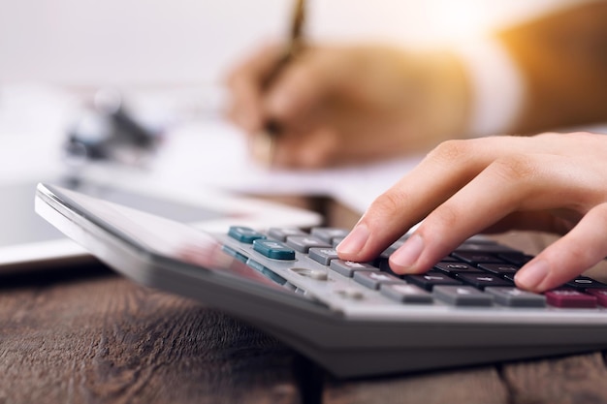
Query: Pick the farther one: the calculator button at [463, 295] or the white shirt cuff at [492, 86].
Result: The white shirt cuff.
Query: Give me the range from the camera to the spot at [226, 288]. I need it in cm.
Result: About 30.4 cm.
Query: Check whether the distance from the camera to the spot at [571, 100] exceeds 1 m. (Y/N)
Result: N.
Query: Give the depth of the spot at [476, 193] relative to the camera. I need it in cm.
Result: About 33.7 cm.
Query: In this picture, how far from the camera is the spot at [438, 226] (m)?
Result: About 0.333 m.
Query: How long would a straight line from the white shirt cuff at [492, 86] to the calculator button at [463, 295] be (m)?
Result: About 0.384 m.
